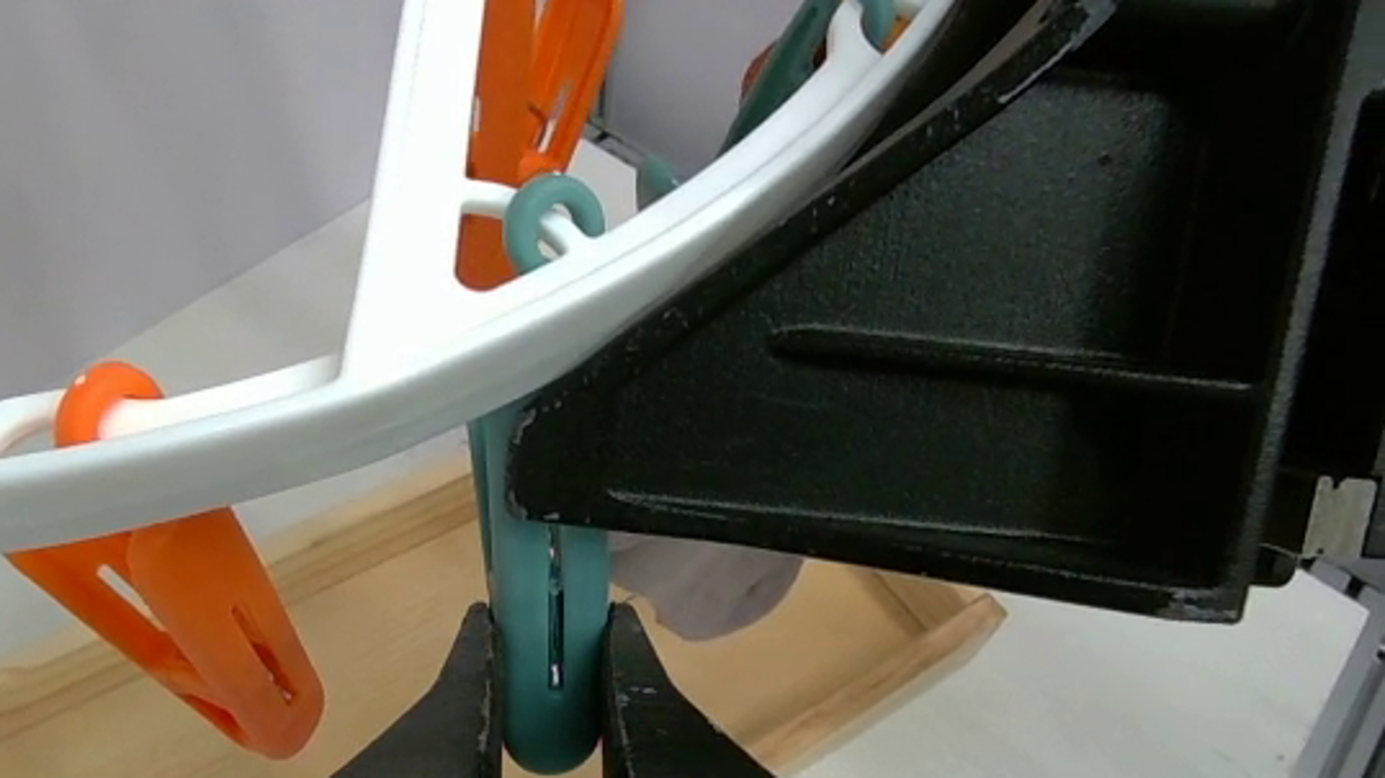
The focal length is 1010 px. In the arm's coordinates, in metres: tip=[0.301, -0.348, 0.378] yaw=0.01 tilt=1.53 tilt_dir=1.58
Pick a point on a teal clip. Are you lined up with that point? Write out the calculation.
Teal clip: pixel (544, 568)
Spot straight below the gripper: (560, 629)
Gap right in the image ≈ -0.002 m
Gap up in the image ≈ -0.004 m
Image right, in the arm's axes = (cos(yaw), sin(yaw)) = (cos(0.01), sin(0.01)) = (1.000, 0.010)
Image up, in the arm's axes = (-sin(yaw), cos(yaw)) = (-0.010, 1.000)
Move = gap right * image right + gap up * image up = -0.002 * (1.000, 0.010) + (-0.004) * (-0.010, 1.000) = (-0.002, -0.004) m
Target = tip + move = (0.301, -0.348) + (-0.002, -0.004) = (0.299, -0.352) m
Length of the move = sqrt((-0.002)^2 + (-0.004)^2) = 0.004 m
Lined up (within 0.02 m)? 0.004 < 0.02, so yes
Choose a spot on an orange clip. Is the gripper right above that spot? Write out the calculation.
Orange clip: pixel (212, 632)
Spot straight below the gripper: (560, 629)
Gap right in the image ≈ -0.044 m
Gap up in the image ≈ -0.012 m
Image right, in the arm's axes = (cos(yaw), sin(yaw)) = (cos(0.01), sin(0.01)) = (1.000, 0.010)
Image up, in the arm's axes = (-sin(yaw), cos(yaw)) = (-0.010, 1.000)
Move = gap right * image right + gap up * image up = -0.044 * (1.000, 0.010) + (-0.012) * (-0.010, 1.000) = (-0.044, -0.012) m
Target = tip + move = (0.301, -0.348) + (-0.044, -0.012) = (0.257, -0.360) m
Length of the move = sqrt((-0.044)^2 + (-0.012)^2) = 0.046 m
Lined up (within 0.02 m)? 0.046 >= 0.02, so no
